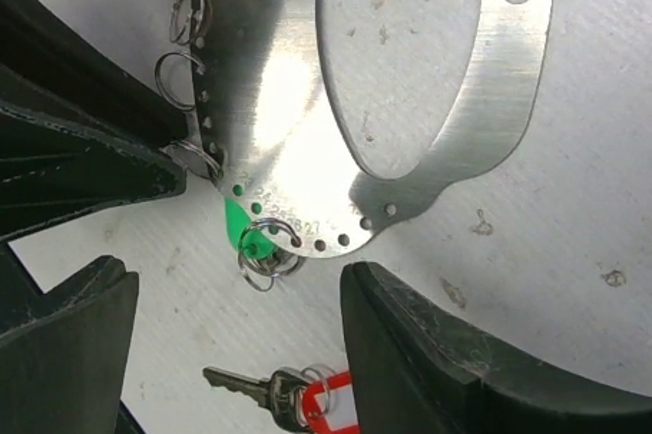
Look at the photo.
Hey, can you tell me whether the gripper is to the left of the red-tagged key located at (x=330, y=414)?
(A) Yes
(B) No
A

Which way do you shift the gripper sideways to widen the gap between it and the silver key located at (x=275, y=393)?
(A) left
(B) right
A

